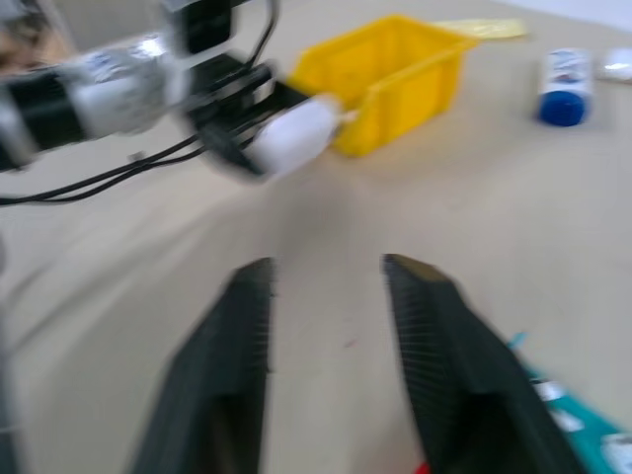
Left or right: which way does the held case located at (295, 134) travel to reach the bin located at (395, 58) in this shot?
[1] right
[2] left
-> 1
Does the held case located at (295, 134) measure wider than 2.3 inches?
[1] Yes
[2] No
-> 2
relative to the camera, is the bin located at (395, 58) farther or closer than the held case located at (295, 134)?
[1] closer
[2] farther
-> 2
Direction in the image for moving the bin located at (395, 58) to the held case located at (295, 134)? Select up or down.
[1] down
[2] up
-> 1
